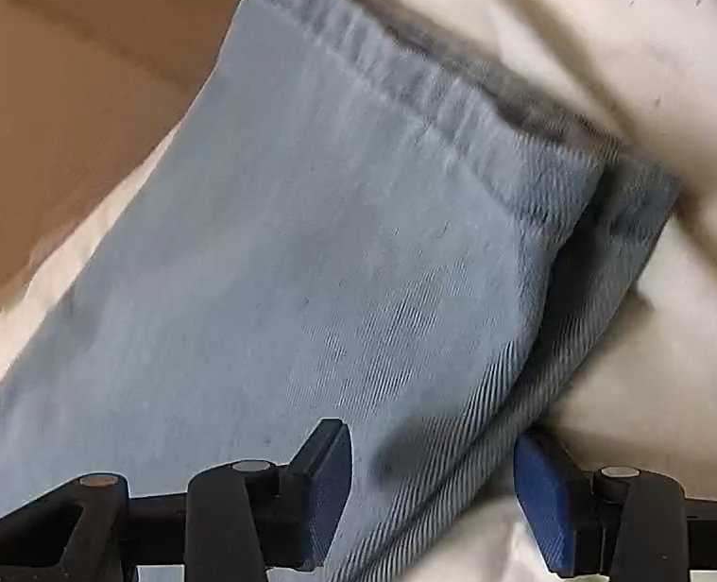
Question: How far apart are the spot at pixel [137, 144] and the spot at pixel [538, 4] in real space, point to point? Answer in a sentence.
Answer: A straight line from the spot at pixel [137, 144] to the spot at pixel [538, 4] would be 26.7 cm long.

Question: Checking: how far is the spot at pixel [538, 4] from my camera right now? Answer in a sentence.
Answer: The distance between the lens and the spot at pixel [538, 4] is 19.8 cm.

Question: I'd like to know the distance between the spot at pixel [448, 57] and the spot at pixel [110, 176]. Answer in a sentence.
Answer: Measured in 3D, the distance from the spot at pixel [448, 57] to the spot at pixel [110, 176] is 27.1 cm.

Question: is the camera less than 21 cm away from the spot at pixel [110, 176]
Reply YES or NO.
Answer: NO

